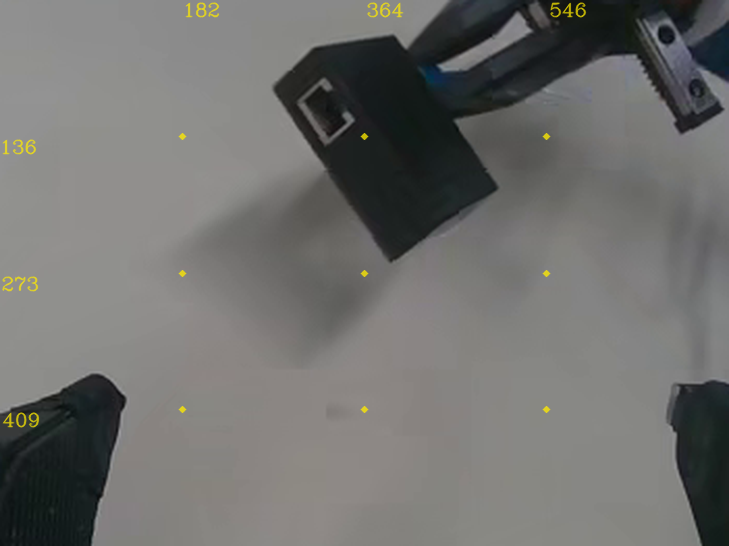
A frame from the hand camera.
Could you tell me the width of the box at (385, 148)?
0.057 m.
